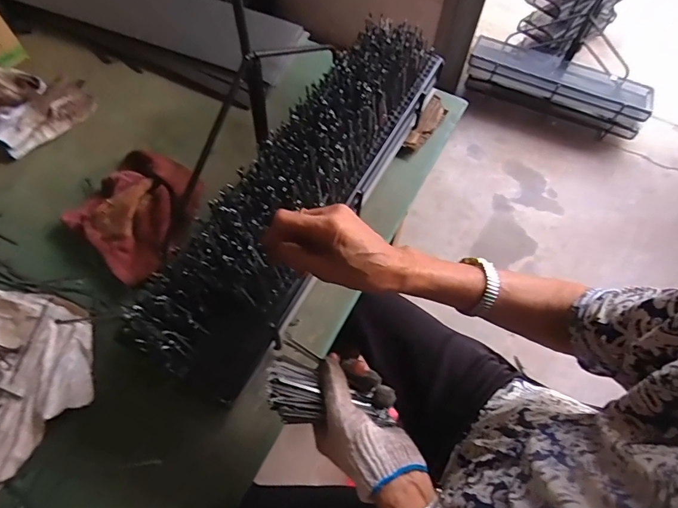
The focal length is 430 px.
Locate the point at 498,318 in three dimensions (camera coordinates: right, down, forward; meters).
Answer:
(0.170, 0.069, 0.453)

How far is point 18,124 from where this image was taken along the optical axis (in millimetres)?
698

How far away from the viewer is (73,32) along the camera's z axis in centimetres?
82.7

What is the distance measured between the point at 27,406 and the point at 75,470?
0.102 m

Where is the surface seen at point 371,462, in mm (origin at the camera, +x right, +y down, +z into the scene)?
(28, 175, 360)

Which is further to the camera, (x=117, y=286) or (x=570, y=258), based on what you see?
(x=570, y=258)

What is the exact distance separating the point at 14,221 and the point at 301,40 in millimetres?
581

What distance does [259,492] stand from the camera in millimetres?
594

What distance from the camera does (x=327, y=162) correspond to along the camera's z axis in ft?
1.742

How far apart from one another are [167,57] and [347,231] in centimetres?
61.8

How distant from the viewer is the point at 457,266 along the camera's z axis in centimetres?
44.1

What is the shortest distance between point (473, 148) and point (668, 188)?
68.9 cm

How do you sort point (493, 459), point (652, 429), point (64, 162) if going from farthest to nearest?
1. point (64, 162)
2. point (493, 459)
3. point (652, 429)

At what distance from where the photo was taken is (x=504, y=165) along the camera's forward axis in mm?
1452

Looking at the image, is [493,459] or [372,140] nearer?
[493,459]

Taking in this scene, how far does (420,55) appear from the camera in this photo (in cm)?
64.2

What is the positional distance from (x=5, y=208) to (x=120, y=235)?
213 millimetres

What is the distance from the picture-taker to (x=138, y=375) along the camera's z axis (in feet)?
1.781

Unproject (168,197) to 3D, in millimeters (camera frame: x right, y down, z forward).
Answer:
(-240, -79, 607)

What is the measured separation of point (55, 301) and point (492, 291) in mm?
547

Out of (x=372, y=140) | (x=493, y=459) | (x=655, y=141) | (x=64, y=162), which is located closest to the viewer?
(x=493, y=459)

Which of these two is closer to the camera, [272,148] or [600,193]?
[272,148]

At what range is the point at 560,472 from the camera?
331 millimetres
